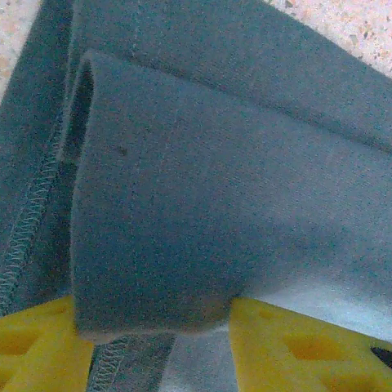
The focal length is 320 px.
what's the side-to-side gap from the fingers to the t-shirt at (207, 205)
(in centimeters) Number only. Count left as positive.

-1.1

